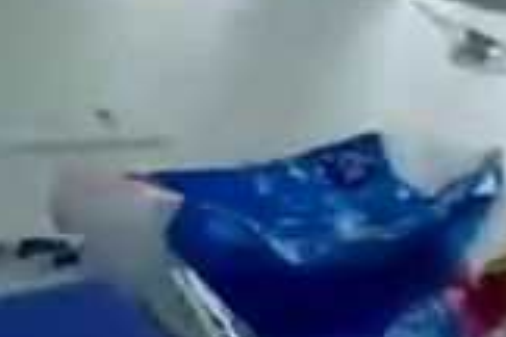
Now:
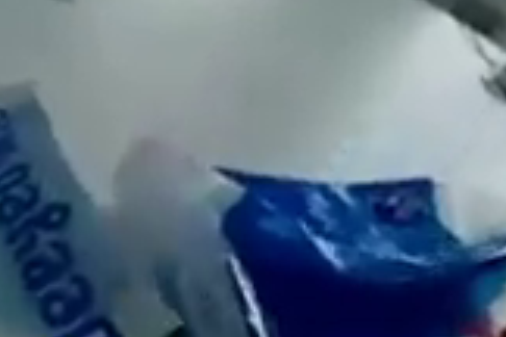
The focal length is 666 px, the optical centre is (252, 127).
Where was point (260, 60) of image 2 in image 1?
[291, 131]
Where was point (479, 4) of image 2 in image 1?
out of view
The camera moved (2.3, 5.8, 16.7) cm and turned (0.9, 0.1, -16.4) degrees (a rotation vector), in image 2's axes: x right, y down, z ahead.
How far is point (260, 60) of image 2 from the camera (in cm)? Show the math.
Match in image 1: (291, 131)
Lens distortion: small
With the camera's turn undone = (291, 131) rotated by (-0.9, -0.1, 16.4) degrees = (286, 152)
Parallax in y = 152 - 60 = 92 px
Pixels from centre = 152 - 127 = 25 px
Depth = (focal length * move down - pixels from centre * move ahead) / parallax = (666 * 5.8 - 25 * 16.7) / 92 = (3862.8 - 417.5) / 92 = 3445.3 / 92 = 37.4 cm
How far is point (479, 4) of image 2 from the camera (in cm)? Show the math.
Match in image 1: out of view, so can't triangulate
Estimated depth ≈ 244.4 cm
